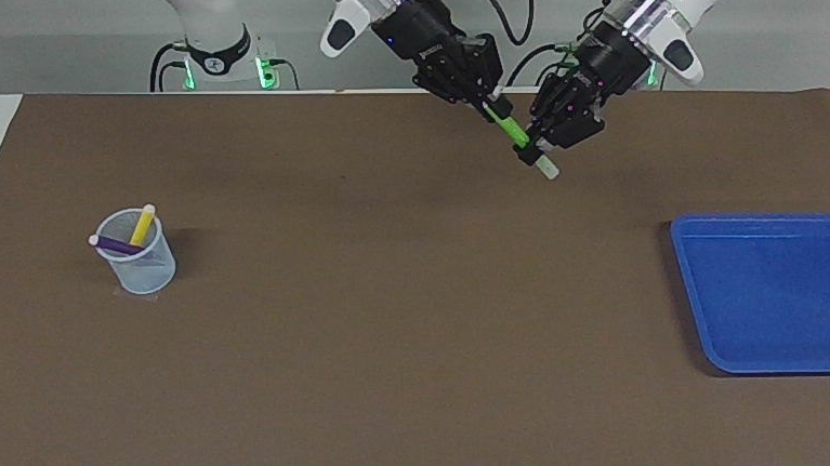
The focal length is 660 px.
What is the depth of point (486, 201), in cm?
109.9
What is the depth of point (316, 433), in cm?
87.4
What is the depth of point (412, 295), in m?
0.994
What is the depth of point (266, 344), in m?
0.944
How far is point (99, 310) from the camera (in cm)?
96.8
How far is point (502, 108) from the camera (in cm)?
75.1
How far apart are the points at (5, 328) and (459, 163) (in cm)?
73.0
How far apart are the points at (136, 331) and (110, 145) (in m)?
0.374
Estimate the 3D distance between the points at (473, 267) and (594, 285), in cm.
18.6
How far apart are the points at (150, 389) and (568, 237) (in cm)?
65.3
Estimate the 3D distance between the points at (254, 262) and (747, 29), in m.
1.647
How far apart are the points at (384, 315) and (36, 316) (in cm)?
50.4
